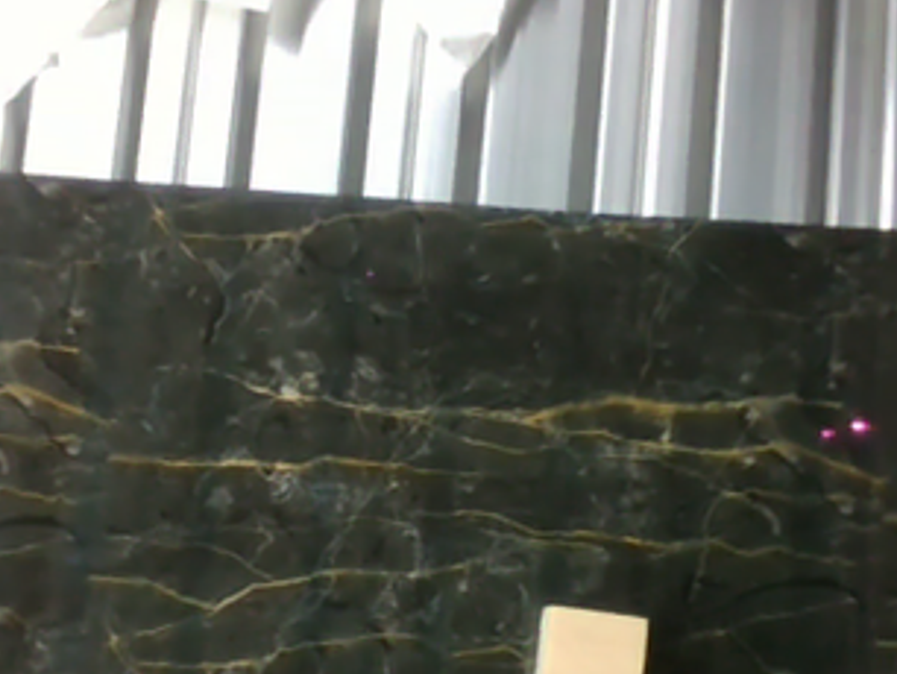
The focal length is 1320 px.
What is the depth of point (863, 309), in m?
0.448
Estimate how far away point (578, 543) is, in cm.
43.9
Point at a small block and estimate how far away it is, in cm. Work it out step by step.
Pixel: (590, 643)
Edges: (536, 654), (644, 667)
Apparent span = √((644 - 536)² + (667 - 654)²) = 109 px
Real span ≈ 3.3 cm
Distance from the camera = focal length × real span / apparent span = 1320 × 3.3 / 109 = 40.0 cm
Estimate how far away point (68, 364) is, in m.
0.454
